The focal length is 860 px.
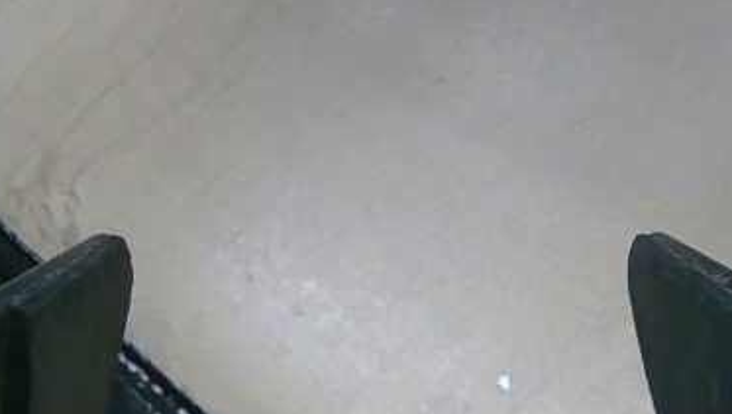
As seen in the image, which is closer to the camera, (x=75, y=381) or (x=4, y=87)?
(x=75, y=381)

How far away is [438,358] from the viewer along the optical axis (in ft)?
1.162

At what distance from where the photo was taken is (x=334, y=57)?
0.381 meters

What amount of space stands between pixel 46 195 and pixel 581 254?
27.4 cm

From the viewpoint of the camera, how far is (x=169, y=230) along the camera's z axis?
411 mm

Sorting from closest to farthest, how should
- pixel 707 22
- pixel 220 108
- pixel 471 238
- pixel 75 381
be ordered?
pixel 75 381
pixel 707 22
pixel 471 238
pixel 220 108

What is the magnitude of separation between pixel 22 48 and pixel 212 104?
12.8cm

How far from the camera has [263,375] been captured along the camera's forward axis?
38.7 centimetres

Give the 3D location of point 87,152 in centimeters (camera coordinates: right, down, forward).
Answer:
(-14.1, -2.8, 43.5)

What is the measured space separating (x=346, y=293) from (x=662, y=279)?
0.248m

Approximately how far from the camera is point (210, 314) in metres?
0.399

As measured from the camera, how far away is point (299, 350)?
14.96 inches

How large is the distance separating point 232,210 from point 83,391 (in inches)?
10.66

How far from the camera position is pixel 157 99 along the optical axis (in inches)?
16.48

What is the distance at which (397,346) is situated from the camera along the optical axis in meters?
0.362

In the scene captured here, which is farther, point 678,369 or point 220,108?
point 220,108

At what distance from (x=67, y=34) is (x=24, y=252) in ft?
0.378

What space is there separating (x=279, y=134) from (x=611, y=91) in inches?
5.84

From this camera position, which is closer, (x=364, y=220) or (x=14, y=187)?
(x=364, y=220)

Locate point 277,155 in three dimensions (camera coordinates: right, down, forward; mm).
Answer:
(-40, -24, 390)

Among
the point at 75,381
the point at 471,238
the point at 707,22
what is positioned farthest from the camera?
the point at 471,238

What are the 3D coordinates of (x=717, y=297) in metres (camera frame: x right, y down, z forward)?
(0.046, 0.012, 0.111)

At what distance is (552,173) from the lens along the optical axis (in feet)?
1.112
